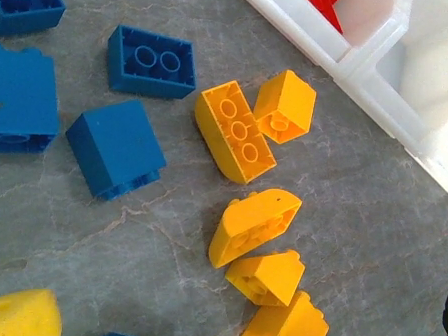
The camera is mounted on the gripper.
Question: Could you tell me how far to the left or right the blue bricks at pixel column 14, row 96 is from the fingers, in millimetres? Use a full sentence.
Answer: The side offset from the fingertips to the blue bricks at pixel column 14, row 96 works out to 102 millimetres to the left.

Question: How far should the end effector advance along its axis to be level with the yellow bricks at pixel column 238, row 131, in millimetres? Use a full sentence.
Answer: The fingertips would draw even with the yellow bricks at pixel column 238, row 131 after a forward move of 176 millimetres.

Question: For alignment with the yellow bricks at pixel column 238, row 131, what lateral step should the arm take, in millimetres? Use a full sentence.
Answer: To line the gripper up with the yellow bricks at pixel column 238, row 131, it needs to move 8 millimetres to the left.

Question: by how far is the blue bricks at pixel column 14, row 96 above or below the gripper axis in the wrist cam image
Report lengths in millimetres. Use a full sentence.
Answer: On the wrist cam picture, the blue bricks at pixel column 14, row 96 are away from where the fingers aim, vertically, by 24 millimetres up.

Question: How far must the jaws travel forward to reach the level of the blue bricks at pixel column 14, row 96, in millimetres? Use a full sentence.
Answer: Along the tool axis, the blue bricks at pixel column 14, row 96 sit beyond the tool tip by 94 millimetres.

